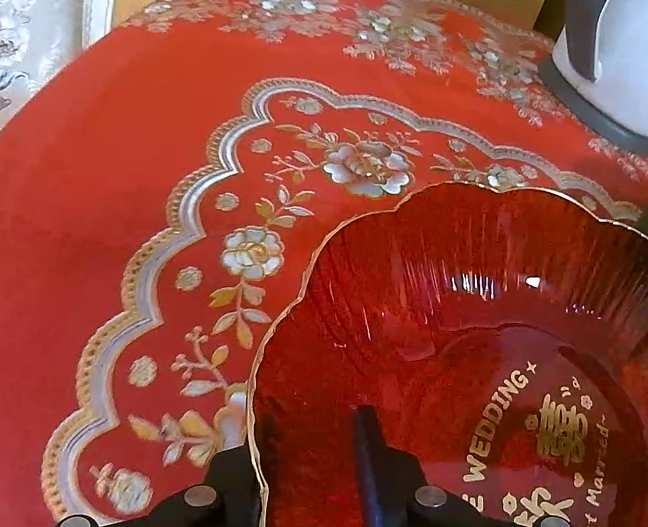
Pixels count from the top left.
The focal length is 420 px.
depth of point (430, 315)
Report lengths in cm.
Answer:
14.7 cm
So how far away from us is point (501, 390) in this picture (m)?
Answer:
0.143 m
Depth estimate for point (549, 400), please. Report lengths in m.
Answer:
0.141 m
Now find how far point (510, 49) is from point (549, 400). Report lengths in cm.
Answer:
35.6 cm
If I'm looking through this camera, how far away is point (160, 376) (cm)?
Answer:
14.8 cm
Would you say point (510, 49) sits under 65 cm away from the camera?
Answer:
Yes
